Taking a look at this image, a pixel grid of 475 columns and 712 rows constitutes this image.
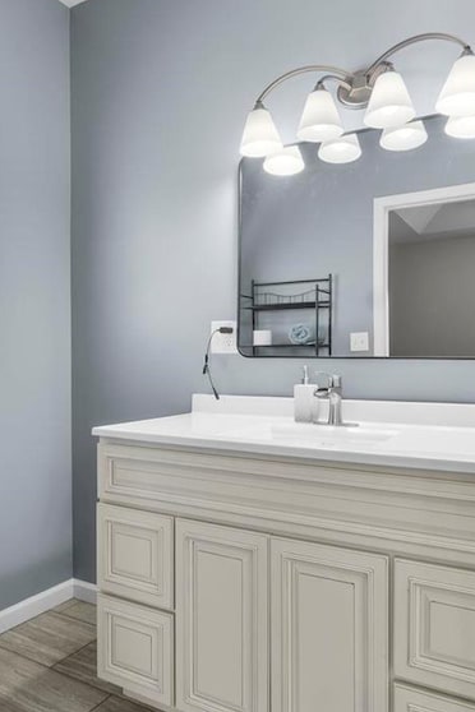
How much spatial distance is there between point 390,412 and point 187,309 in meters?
0.91

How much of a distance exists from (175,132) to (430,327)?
1.29 metres

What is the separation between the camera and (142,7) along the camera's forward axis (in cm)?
240

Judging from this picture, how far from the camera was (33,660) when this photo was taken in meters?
2.03

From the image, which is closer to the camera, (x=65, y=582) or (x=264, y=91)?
(x=264, y=91)

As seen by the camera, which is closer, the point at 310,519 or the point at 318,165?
the point at 310,519

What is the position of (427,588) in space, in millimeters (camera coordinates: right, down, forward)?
(412, 507, 1199)

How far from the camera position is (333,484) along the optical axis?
132cm

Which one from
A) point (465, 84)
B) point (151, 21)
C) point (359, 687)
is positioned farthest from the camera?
point (151, 21)

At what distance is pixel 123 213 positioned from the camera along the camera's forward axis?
2.44 meters

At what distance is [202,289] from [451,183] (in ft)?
3.17

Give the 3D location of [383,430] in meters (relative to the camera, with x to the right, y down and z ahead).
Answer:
(0.45, 0.23, 1.73)

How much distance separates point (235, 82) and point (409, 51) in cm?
65

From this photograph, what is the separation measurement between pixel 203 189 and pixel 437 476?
149 cm

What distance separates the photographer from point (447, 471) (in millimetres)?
1173

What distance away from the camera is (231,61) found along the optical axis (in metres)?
2.16

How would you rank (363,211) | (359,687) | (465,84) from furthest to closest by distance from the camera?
(363,211) → (465,84) → (359,687)

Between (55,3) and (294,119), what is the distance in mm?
1324

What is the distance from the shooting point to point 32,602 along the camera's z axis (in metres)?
2.35

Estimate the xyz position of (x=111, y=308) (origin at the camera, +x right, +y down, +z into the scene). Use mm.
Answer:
(-545, -204, 2465)

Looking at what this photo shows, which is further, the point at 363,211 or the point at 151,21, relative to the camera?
the point at 151,21

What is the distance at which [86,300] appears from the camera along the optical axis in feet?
8.37

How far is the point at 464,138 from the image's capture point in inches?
68.0
